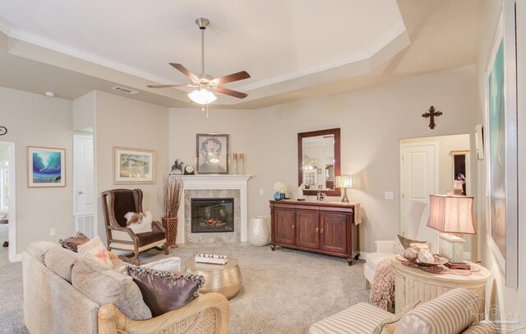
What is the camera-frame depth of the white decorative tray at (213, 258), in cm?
330.5
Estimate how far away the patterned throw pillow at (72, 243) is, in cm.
272.1
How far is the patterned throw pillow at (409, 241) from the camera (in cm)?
254.1
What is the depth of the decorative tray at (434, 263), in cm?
214.1
